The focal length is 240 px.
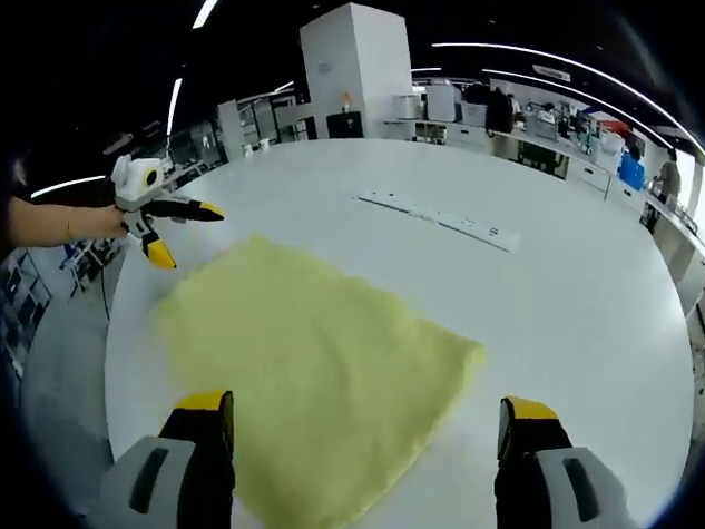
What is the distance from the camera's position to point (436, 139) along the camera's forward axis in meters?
2.309

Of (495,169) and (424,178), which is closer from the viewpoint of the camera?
(424,178)

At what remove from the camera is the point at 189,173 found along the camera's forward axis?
12.608 ft

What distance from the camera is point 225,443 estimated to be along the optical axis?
2.28 inches

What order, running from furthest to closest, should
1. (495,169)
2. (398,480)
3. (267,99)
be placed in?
1. (267,99)
2. (495,169)
3. (398,480)

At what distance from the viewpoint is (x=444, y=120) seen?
1880 mm

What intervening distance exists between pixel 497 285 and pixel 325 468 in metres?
0.238

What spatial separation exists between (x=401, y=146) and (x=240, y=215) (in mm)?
666

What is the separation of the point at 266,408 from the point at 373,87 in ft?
10.058

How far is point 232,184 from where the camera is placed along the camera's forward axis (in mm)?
795

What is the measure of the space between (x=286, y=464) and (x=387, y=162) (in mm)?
710

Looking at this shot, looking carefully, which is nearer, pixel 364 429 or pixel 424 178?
pixel 364 429

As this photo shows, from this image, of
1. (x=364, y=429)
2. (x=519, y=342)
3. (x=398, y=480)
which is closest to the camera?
(x=398, y=480)

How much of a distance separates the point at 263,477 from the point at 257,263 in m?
0.262

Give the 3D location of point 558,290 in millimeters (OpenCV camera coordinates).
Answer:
(244, 23, 199)

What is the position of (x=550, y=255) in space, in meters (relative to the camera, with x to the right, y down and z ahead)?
(0.279, -0.021, 0.247)

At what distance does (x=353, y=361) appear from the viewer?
0.176 meters

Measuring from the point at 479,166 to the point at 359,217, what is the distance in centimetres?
46.5

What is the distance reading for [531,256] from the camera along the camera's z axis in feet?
0.823

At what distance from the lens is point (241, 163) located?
1.247 meters

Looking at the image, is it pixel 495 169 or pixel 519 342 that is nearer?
pixel 519 342

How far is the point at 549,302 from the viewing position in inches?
7.46

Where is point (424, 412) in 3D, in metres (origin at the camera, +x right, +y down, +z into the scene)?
(0.050, 0.102, 0.134)
